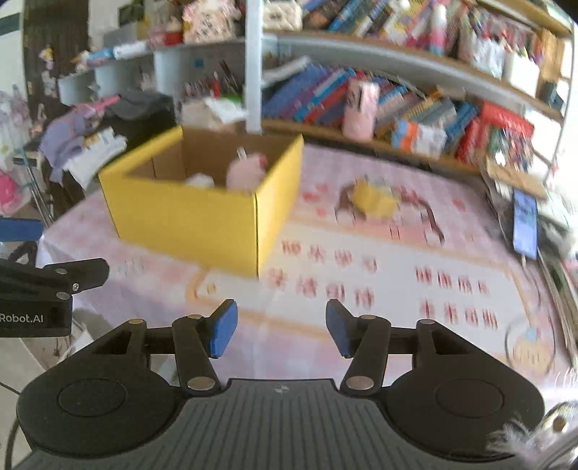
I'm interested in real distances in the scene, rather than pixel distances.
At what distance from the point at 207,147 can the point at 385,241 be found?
0.357 metres

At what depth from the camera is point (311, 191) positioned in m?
0.512

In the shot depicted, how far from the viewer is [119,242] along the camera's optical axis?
1.219 ft

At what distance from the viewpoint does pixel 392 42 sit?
506 millimetres

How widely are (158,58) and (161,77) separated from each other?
0.082 meters

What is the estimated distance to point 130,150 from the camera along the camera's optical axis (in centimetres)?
69.2

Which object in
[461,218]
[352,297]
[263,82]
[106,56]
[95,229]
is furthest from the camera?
[106,56]

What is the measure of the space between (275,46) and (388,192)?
715 millimetres

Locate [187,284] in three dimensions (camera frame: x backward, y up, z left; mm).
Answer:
(-320, -54, 115)

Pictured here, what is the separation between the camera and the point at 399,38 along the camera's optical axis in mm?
525

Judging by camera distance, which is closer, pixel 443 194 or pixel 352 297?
pixel 352 297

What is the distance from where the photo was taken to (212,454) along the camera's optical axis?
3.6 cm

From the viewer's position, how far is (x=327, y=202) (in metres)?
0.486

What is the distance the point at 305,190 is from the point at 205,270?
0.870 ft

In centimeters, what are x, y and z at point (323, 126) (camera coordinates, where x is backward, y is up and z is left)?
(-75.2, 34.3, -12.9)

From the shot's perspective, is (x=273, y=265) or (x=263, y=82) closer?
(x=273, y=265)

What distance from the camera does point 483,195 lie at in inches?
22.94

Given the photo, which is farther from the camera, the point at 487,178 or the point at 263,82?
the point at 263,82

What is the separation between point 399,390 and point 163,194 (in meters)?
0.300

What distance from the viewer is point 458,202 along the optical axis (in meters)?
0.535

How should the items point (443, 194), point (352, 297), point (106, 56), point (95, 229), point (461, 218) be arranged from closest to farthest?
point (352, 297) < point (95, 229) < point (461, 218) < point (443, 194) < point (106, 56)

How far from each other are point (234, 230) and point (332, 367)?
17.8 centimetres

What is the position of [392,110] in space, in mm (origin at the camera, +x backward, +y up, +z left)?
(-664, 377, -324)
